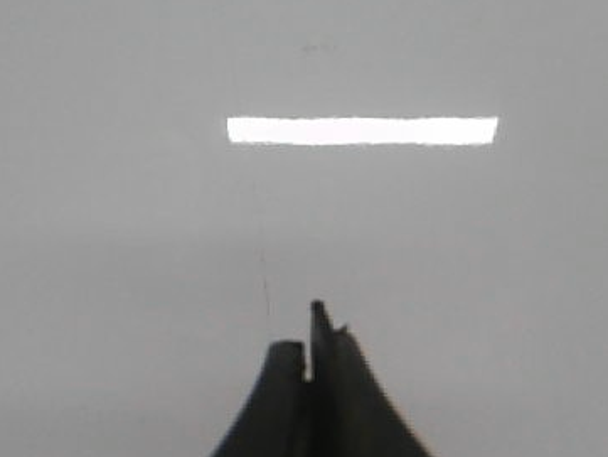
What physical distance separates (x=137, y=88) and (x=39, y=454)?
0.478ft

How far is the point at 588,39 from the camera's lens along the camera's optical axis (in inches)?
12.53

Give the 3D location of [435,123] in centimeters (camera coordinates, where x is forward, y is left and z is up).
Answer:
(31.8, -5.1, 4.0)

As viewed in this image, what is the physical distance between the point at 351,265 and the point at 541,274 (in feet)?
0.242

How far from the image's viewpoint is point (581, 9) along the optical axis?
31.7 cm

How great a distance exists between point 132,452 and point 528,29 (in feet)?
0.734

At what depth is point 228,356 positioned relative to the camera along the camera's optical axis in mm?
325

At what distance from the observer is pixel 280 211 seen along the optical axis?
0.320 m

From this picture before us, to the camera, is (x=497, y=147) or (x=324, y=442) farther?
(x=497, y=147)

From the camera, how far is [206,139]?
1.040 ft

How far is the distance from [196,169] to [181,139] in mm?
13

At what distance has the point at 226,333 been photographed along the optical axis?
1.063 ft

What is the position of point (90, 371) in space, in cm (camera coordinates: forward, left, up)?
(32.5, 8.2, -5.5)

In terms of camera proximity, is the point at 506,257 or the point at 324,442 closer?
the point at 324,442

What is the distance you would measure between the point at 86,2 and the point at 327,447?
10.37 inches

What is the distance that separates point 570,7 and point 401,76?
0.231 ft

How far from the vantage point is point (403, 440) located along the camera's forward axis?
0.286ft

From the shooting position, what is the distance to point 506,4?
0.316 m

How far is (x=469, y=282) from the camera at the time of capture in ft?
1.061

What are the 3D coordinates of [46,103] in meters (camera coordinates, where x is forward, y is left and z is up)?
(0.316, 0.099, 0.048)

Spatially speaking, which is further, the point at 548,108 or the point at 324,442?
the point at 548,108
